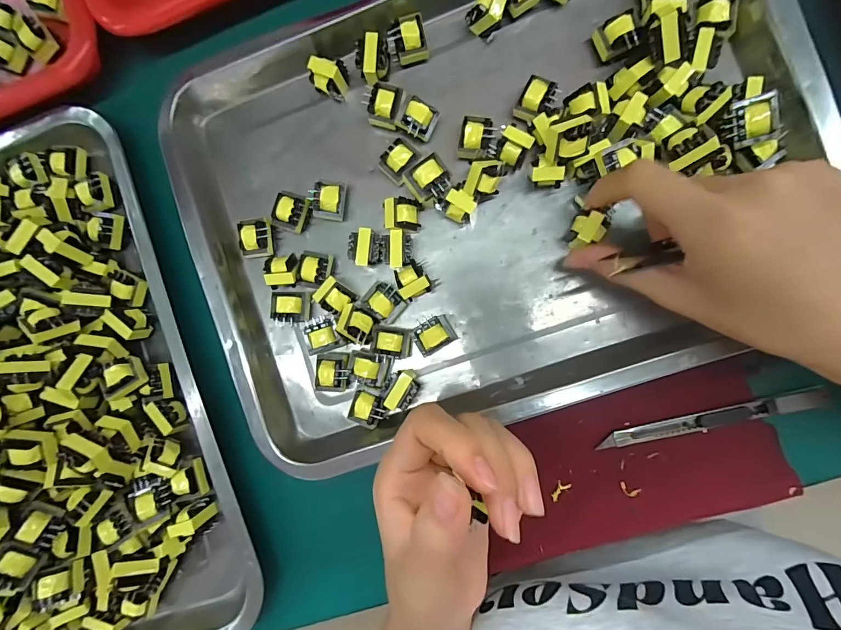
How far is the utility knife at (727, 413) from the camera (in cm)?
24.6
